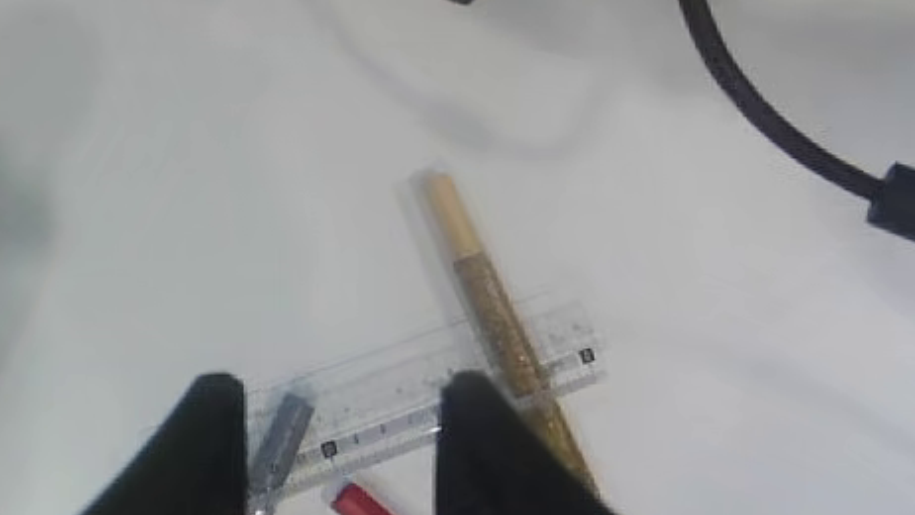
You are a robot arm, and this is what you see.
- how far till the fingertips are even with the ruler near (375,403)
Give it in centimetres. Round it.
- Estimated 20 centimetres.
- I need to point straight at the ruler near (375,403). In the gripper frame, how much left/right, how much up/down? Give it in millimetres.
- Move the gripper 14 millimetres right and 128 millimetres down.
